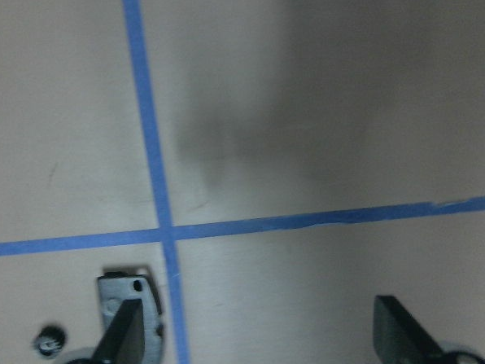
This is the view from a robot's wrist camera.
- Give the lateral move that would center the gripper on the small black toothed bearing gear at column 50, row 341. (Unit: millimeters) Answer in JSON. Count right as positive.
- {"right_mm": -143}
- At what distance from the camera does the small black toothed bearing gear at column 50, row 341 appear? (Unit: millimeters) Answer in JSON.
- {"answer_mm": 275}
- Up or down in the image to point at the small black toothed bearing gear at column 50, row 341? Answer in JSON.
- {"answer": "down"}
